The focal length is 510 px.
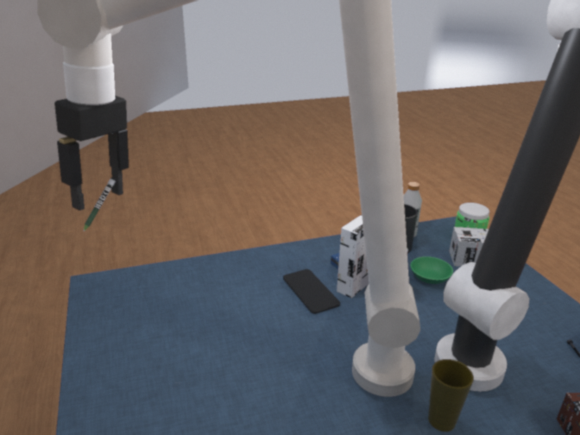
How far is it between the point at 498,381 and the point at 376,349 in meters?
0.239

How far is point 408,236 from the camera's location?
1.332 meters

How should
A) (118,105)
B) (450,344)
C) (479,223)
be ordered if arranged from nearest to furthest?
(118,105) < (450,344) < (479,223)

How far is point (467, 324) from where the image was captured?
921 mm

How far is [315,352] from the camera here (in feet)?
3.361

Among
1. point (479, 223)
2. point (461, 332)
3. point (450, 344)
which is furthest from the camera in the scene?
point (479, 223)

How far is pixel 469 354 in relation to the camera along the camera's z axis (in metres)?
0.940

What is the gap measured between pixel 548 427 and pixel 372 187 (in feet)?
1.729

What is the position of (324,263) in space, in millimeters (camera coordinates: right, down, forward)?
(88, 119, 1310)

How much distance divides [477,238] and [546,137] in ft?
1.779

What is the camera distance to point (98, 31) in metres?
0.672

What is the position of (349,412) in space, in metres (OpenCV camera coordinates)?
(0.104, 0.343, 0.896)

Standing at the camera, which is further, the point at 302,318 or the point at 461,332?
the point at 302,318

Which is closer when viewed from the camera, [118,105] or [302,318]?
[118,105]

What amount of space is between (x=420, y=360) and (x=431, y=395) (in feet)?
0.544

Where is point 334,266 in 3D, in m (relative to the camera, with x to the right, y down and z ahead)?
(0.113, 0.125, 1.296)

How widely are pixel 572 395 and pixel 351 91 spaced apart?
62.7cm

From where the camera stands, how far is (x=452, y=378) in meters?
0.869

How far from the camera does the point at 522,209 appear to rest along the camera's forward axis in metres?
0.820

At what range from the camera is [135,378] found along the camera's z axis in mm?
952

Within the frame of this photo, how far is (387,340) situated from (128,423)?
46.7 cm

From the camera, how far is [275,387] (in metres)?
0.940

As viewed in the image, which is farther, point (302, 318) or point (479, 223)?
point (479, 223)
